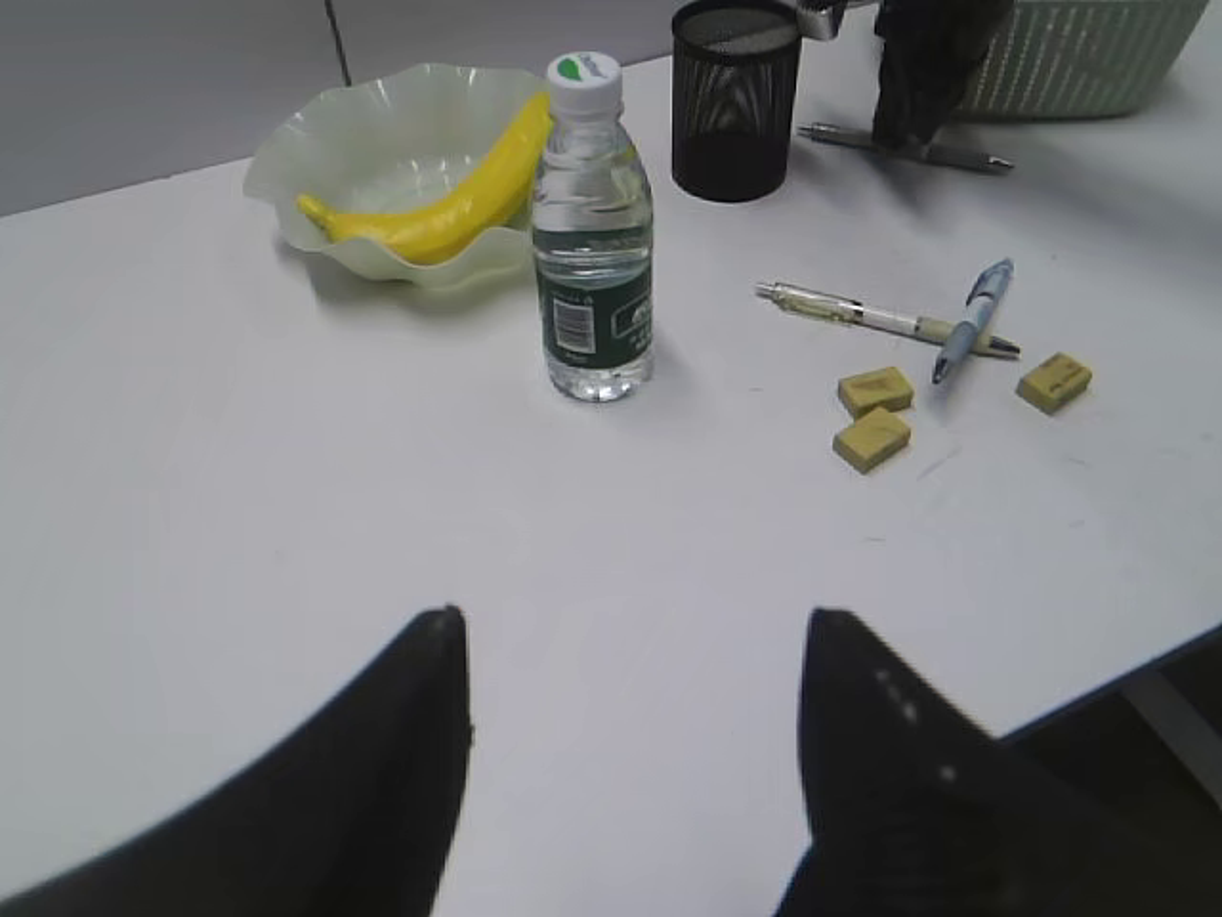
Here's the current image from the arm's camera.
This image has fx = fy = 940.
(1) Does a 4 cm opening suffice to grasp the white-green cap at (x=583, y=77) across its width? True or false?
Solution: True
